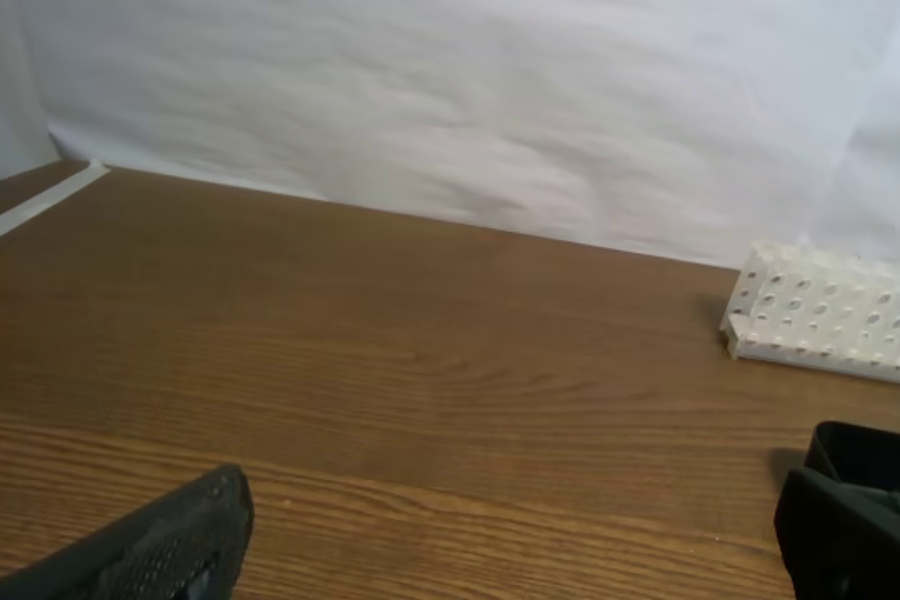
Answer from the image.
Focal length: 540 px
[request] How far ahead of the fingertips, along the gripper's axis, is the white perforated rack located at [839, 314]?
[reply] about 13.5 inches
[request] sideways offset the white perforated rack vs gripper
[reply] right: 10.0 inches
